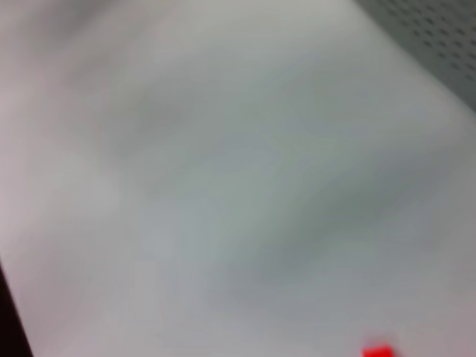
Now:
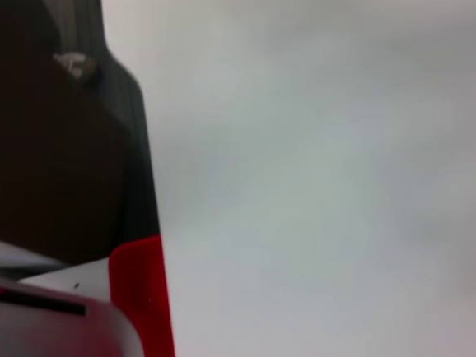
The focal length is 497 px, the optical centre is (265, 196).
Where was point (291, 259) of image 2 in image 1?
[151, 339]
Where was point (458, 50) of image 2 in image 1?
[243, 105]
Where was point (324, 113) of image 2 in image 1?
[148, 193]
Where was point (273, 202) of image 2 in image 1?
[122, 291]
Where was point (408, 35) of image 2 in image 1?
[201, 104]
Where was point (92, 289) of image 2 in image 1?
out of view
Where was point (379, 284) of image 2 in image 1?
[231, 334]
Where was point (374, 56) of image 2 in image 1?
[177, 131]
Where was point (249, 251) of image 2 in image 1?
[111, 346]
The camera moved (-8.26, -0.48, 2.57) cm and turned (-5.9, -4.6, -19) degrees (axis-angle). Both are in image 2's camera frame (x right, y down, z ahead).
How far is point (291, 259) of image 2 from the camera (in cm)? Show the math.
Same point in image 1: (151, 339)
Lens distortion: small
Without the rotation = (151, 339) rotated by (5.9, 4.6, 19) degrees = (163, 247)
Parallax in x = 163 - 291 = -128 px
Pixels from centre = 163 - 265 = -102 px
Depth = (focal length × move right - pixels from centre × move ahead) / parallax = (497 × (-8.26) - (-102) × 2.57) / (-128) = (-4105.22 - (-262.14)) / (-128) = -3843.08 / (-128) = 30.0 cm
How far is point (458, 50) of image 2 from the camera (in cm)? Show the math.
Same point in image 1: (243, 105)
Lens distortion: small
Without the rotation = (243, 105) rotated by (5.9, 4.6, 19) degrees = (322, 56)
Parallax in x = 322 - 458 = -136 px
Pixels from centre = 322 - 265 = 57 px
Depth = (focal length × move right - pixels from centre × move ahead) / parallax = (497 × (-8.26) - 57 × 2.57) / (-136) = (-4105.22 - 146.49) / (-136) = -4251.71 / (-136) = 31.3 cm
